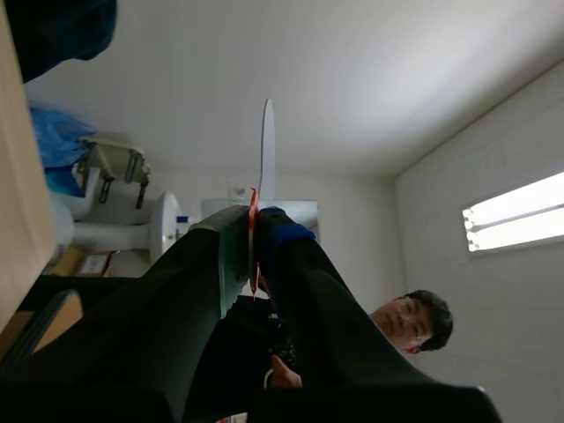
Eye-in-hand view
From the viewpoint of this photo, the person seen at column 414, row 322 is 0.9 m away.
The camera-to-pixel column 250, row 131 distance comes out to 2.0 m.
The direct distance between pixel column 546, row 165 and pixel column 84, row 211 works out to 2.6 m.
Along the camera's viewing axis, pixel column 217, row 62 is 1.4 m out.
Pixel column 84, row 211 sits 2.2 m from the camera.
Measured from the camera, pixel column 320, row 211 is 2.6 m away.
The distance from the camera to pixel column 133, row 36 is 1.3 m.
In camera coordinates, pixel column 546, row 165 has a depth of 1.5 m.
